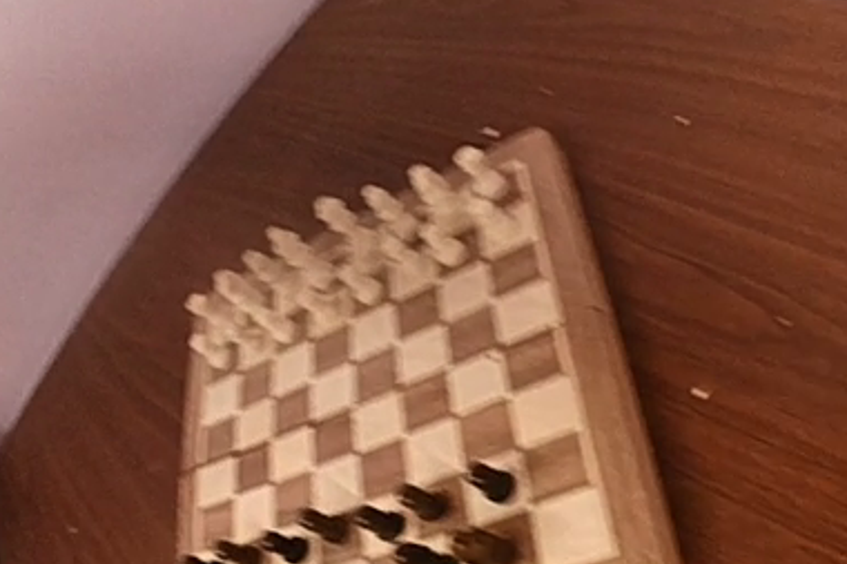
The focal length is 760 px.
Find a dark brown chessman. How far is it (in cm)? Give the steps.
Pixel: (491, 551)
Opposite edges: (454, 540), (515, 560)
Size in pixels = √((515 − 454)² + (560 − 540)²) = 64 px
Real size ≈ 2.9 cm
Distance = focal length × real size ÷ size in pixels = 760 × 2.9 ÷ 64 = 34.4 cm
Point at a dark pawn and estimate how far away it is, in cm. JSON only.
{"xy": [426, 562], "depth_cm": 32.4}
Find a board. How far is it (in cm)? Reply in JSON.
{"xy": [491, 362], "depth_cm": 38.3}
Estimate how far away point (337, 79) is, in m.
0.652
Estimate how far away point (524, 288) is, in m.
0.399
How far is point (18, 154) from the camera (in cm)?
60.8
